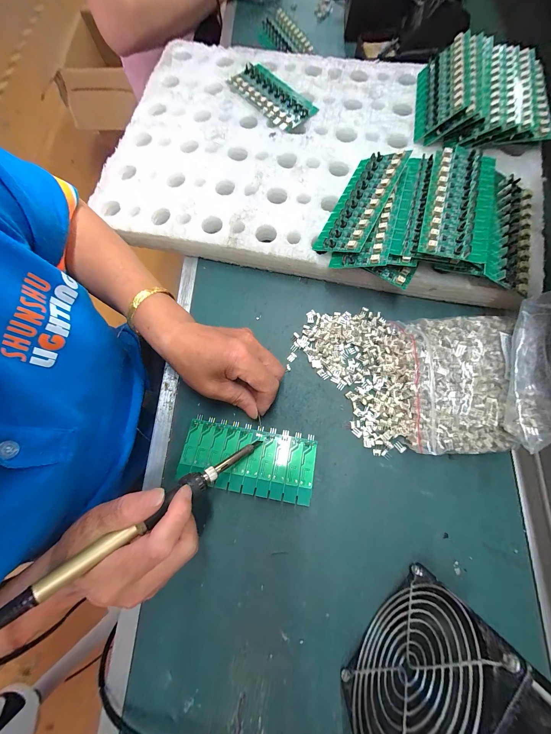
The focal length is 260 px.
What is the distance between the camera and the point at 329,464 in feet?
0.897

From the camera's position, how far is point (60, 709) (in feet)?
2.749

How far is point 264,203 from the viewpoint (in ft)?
1.077

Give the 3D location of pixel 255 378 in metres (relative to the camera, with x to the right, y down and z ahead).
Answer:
(-0.019, 0.010, 0.233)

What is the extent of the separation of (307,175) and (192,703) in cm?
57.1

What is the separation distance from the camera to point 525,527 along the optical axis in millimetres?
253

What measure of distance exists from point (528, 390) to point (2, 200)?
459 mm

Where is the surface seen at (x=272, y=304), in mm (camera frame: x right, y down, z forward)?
(-4, -80, 327)

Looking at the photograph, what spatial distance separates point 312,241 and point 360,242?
0.062 meters

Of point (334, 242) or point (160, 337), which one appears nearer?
point (160, 337)

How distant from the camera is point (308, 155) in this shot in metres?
0.348

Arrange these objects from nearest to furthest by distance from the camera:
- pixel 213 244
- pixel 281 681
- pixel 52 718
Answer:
pixel 281 681 < pixel 213 244 < pixel 52 718

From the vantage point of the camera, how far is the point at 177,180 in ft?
1.129

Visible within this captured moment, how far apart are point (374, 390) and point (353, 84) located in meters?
0.460

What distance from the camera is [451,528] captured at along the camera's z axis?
0.834 ft

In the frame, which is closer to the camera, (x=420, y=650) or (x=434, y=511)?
(x=420, y=650)

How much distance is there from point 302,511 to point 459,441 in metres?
0.171

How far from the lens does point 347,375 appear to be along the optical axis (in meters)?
0.294

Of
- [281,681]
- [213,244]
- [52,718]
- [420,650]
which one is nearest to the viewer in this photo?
[420,650]

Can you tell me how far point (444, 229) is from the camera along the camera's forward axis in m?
0.258

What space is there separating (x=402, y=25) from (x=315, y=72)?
21.5 centimetres

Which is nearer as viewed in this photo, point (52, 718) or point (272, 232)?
point (272, 232)

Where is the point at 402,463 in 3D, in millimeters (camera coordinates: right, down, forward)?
(133, 101, 269)
